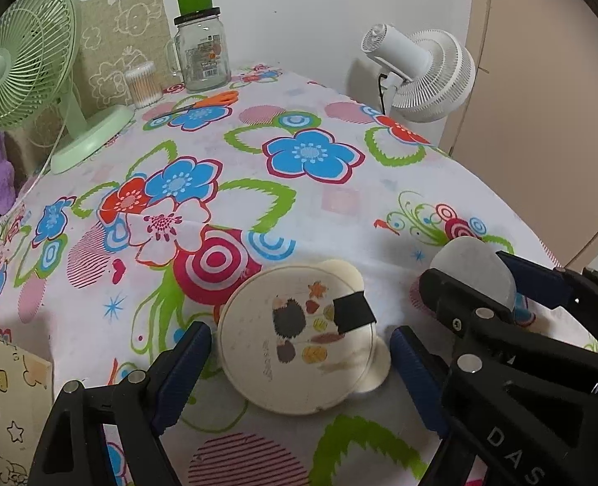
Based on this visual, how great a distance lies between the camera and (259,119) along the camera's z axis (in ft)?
0.815

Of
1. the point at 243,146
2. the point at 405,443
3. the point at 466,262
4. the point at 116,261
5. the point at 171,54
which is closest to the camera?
the point at 405,443

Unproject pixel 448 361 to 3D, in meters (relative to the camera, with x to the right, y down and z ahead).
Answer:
(0.076, 0.059, 0.103)

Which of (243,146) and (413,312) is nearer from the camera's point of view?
(413,312)

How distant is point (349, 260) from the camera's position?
14.1 cm

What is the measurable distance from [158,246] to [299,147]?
13.9 cm

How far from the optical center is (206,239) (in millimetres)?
153

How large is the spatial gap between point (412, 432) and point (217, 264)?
13.6 centimetres

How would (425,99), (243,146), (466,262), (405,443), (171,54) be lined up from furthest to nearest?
1. (425,99)
2. (171,54)
3. (243,146)
4. (466,262)
5. (405,443)

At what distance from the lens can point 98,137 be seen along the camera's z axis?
0.263 meters

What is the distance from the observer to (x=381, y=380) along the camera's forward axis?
0.097m

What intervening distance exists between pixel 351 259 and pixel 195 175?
14.2cm

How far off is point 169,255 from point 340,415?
0.132m

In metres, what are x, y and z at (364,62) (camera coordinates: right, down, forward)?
(0.188, -0.527, 0.589)

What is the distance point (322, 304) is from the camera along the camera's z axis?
0.117 meters

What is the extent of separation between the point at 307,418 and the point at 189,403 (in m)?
0.056

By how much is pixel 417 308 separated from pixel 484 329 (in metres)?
0.064

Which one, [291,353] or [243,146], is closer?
[291,353]

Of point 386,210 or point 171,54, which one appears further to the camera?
point 171,54

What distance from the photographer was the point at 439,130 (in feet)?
3.245

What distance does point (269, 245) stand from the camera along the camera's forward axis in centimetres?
14.7

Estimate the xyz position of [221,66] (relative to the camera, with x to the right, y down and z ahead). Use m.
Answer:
(-0.119, -0.277, 0.316)

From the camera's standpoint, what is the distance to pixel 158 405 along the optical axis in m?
0.058
